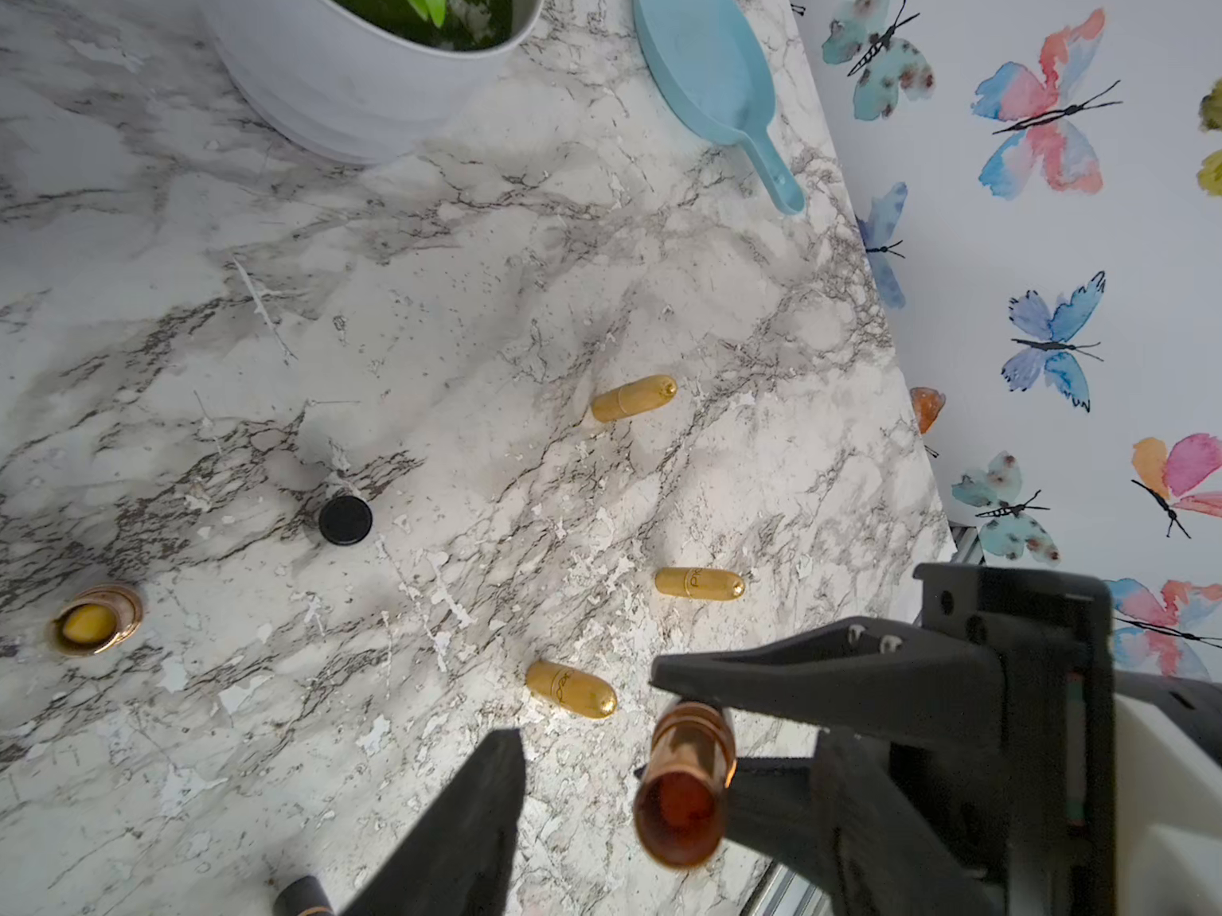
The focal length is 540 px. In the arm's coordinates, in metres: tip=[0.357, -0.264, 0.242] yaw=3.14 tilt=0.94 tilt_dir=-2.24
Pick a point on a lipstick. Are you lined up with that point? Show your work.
Lipstick: at (685, 789)
Going straight down, the gripper lands at: (369, 640)
Offset right in the picture ~ 0.019 m
Offset up in the picture ~ -0.014 m
Picture right, in the arm's axes = (cos(yaw), sin(yaw)) = (cos(3.14), sin(3.14)) = (-1.000, 0.002)
Picture up, in the arm's axes = (-sin(yaw), cos(yaw)) = (-0.002, -1.000)
Move = offset right * picture right + offset up * picture up = 0.019 * (-1.000, 0.002) + (-0.014) * (-0.002, -1.000) = (-0.019, 0.014) m
New position = tip + move = (0.357, -0.264) + (-0.019, 0.014) = (0.338, -0.250) m
Distance to move = sqrt((-0.019)**2 + 0.014**2) = 0.024 m
Lined up (within 0.02 m)? 0.024 >= 0.02, so no
